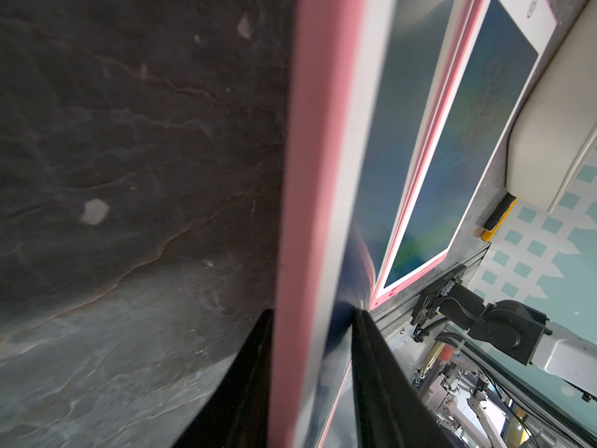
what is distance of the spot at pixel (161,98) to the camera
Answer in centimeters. 7.7
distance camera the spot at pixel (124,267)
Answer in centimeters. 9.1
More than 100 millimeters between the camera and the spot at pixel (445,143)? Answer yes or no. yes
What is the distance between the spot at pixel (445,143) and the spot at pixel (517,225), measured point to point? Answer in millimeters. 643
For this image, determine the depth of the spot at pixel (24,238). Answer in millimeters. 72
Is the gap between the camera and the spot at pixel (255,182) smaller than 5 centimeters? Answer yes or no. no
